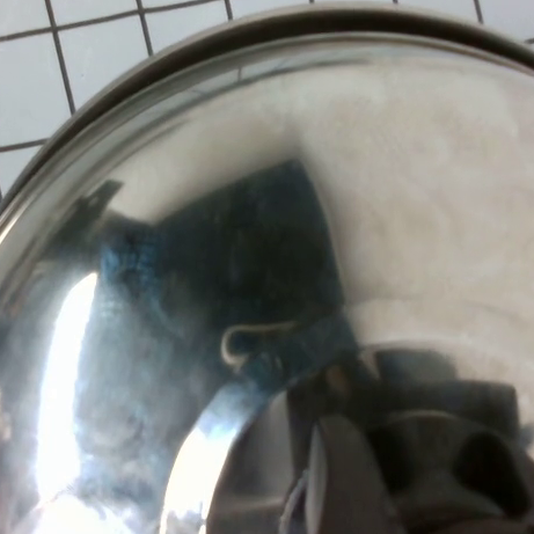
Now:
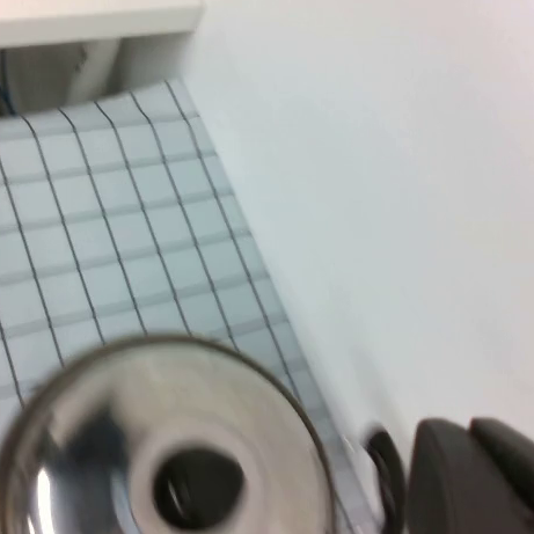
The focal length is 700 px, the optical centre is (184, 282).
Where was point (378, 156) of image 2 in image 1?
out of view
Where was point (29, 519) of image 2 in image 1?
[21, 383]
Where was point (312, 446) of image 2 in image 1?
out of view
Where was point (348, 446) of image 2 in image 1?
out of view
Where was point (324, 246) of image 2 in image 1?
out of view
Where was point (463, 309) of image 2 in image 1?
out of view
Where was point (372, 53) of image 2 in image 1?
out of view
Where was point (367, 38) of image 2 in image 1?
out of view
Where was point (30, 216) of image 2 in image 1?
out of view
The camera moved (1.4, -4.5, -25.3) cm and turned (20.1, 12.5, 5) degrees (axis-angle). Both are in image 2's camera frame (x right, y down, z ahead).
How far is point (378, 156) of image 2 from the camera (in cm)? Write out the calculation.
In image 1: out of view, so can't triangulate
Estimated depth: about 52.9 cm
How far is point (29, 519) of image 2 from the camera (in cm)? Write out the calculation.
In image 1: (21, 383)
Lens distortion: small
Corrected for the turn = (21, 383) rotated by (-20.1, -12.5, -5) degrees = (-164, 708)
Disparity in x = -164 - 29 = -193 px
Pixels from centre = -164 - 184 = -348 px
Depth = (focal length * move right - pixels from centre * move ahead) / disparity = (700 * 1.4 - (-348) * (-25.3)) / (-193) = (980 - 8804.4) / (-193) = -7824.4 / (-193) = 40.5 cm
